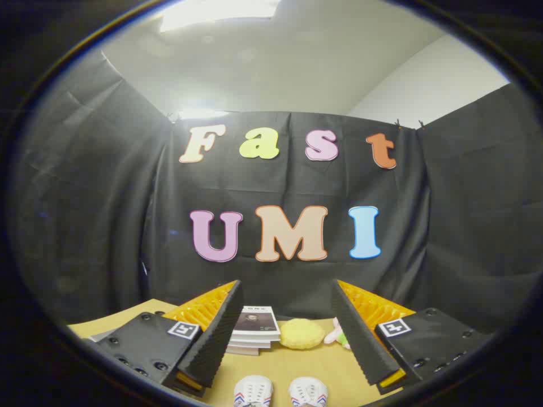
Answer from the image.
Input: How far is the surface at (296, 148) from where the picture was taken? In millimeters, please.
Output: 1059 mm.
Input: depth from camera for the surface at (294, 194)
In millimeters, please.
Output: 990 mm from the camera.
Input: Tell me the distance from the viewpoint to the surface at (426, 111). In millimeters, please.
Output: Approximately 745 mm.
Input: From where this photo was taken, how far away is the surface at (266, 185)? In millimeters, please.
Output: Approximately 1029 mm.
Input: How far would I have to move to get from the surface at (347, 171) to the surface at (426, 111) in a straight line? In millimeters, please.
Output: Estimated: 809 mm.
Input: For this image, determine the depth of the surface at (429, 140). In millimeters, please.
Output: That's 754 mm.
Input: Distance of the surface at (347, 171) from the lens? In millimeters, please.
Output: Looks like 968 mm.
